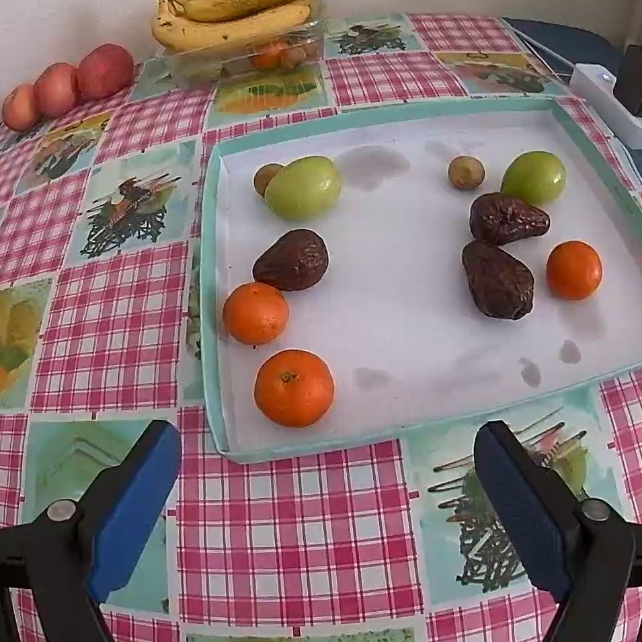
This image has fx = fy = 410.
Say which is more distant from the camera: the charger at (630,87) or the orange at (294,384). charger
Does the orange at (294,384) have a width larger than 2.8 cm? Yes.
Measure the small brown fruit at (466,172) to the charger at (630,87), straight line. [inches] 8.8
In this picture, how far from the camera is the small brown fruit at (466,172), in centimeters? 25.8
